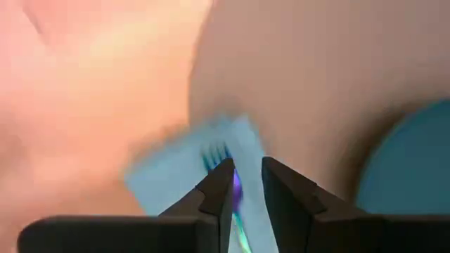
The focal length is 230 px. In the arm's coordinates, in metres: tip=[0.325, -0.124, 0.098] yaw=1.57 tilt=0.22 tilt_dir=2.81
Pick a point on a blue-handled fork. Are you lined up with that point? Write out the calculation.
Blue-handled fork: at (216, 156)
Where the gripper would land: (232, 138)
Offset right in the image ≈ -0.013 m
Offset up in the image ≈ -0.015 m
Image right, in the arm's axes = (cos(yaw), sin(yaw)) = (cos(1.57), sin(1.57)) = (0.001, 1.000)
Image up, in the arm's axes = (-sin(yaw), cos(yaw)) = (-1.000, 0.001)
Move = offset right × image right + offset up × image up = -0.013 × (0.001, 1.000) + (-0.015) × (-1.000, 0.001) = (0.015, -0.013) m
Target = tip + move = (0.325, -0.124) + (0.015, -0.013) = (0.340, -0.137) m
Length of the move = √(0.015² + (-0.013)²) = 0.01985 m
Lined up (within 0.02 m)? 0.01985 < 0.02, so yes
